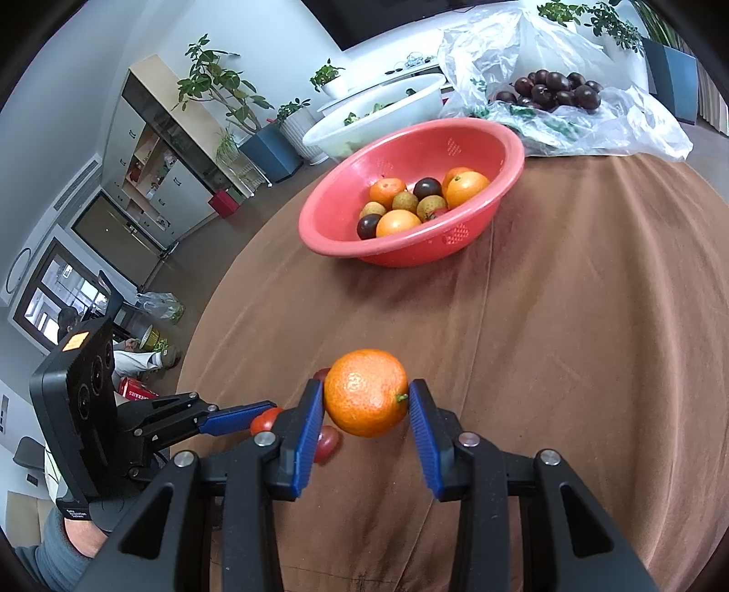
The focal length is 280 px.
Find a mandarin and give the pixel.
<367, 392>
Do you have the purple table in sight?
No
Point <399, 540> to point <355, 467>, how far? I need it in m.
0.052
